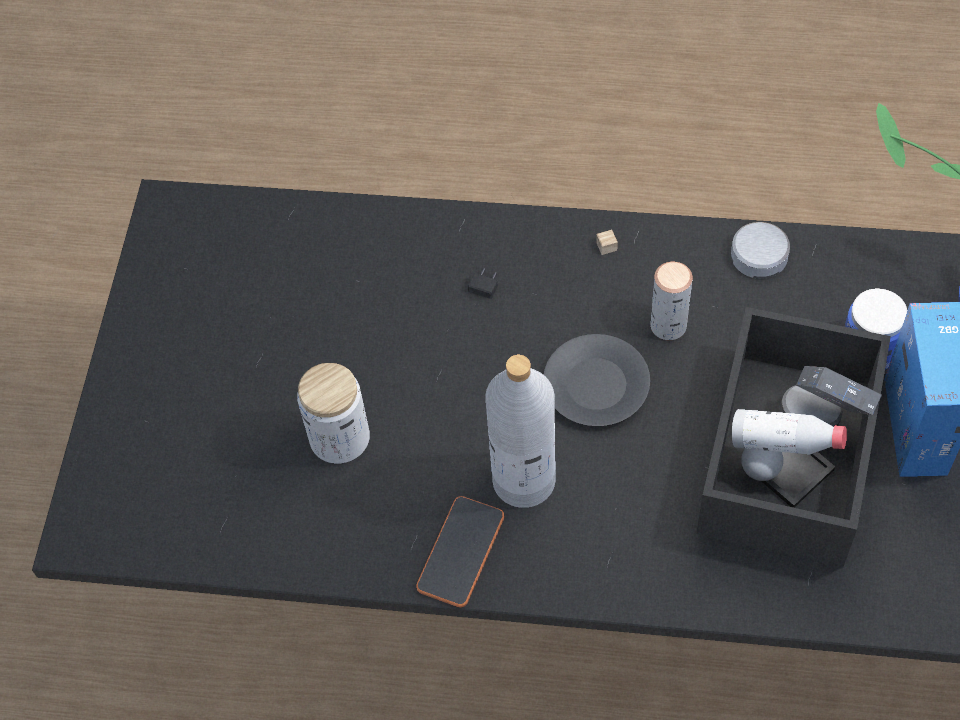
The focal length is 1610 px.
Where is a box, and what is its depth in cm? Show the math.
Pixel: (838, 390)
Opposite edges: (802, 372), (875, 407)
Size in pixels = √((875 - 802)² + (407 - 372)²) = 81 px
Actual size ≈ 10.7 cm
Distance from the camera = focal length · actual size / size in pixels = 1610 · 10.7 / 81 = 212.7 cm
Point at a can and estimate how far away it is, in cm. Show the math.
Pixel: (671, 300)
Opposite edges: (653, 299), (689, 303)
Size in pixels = √((689 - 653)² + (303 - 299)²) = 36 px
Actual size ≈ 5.1 cm
Distance from the camera = focal length · actual size / size in pixels = 1610 · 5.1 / 36 = 228.1 cm
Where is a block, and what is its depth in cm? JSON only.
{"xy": [606, 242], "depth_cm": 241.6}
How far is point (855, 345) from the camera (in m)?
2.22
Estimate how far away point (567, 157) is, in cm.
332.7
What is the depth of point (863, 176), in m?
3.27
